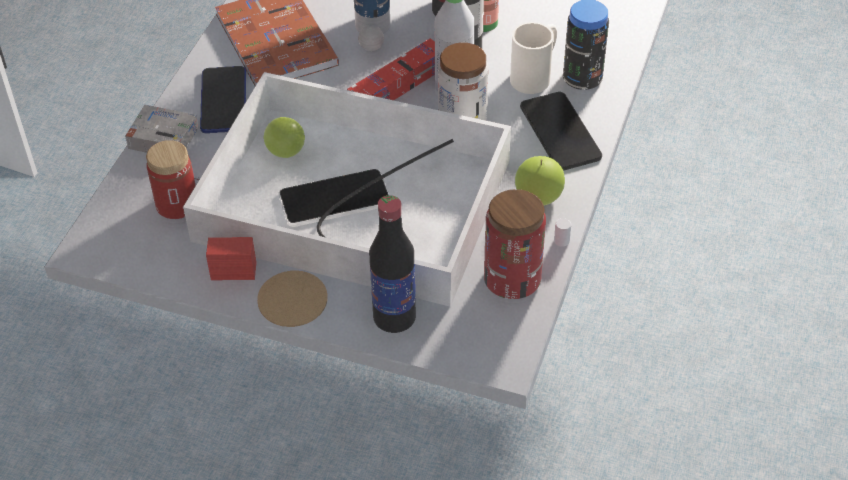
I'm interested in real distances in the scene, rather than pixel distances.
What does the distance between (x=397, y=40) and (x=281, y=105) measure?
0.253 metres

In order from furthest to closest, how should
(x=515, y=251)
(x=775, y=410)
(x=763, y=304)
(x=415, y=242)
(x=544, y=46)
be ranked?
(x=763, y=304)
(x=775, y=410)
(x=544, y=46)
(x=415, y=242)
(x=515, y=251)

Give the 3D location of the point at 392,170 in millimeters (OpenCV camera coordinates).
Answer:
(-47, -104, 2077)

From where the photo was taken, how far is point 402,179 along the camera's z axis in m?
2.112

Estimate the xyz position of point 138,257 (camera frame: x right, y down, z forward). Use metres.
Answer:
(-0.415, 0.025, 2.019)

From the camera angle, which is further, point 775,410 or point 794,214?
point 794,214

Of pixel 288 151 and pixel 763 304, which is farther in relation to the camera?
pixel 763 304

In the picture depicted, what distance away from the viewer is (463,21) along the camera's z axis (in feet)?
6.984

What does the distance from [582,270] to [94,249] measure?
4.486 ft

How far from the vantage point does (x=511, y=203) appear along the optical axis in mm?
1877

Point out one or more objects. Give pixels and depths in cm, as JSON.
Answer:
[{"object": "jar", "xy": [170, 177], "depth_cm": 199.6}]

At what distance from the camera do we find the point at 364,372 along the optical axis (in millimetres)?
2932

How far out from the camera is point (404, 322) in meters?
1.911

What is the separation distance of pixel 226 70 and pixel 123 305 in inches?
37.60

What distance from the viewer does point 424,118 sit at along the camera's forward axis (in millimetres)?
2119

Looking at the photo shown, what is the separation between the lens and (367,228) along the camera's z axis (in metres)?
2.047

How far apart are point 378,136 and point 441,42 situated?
0.577ft

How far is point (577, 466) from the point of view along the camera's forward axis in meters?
2.775
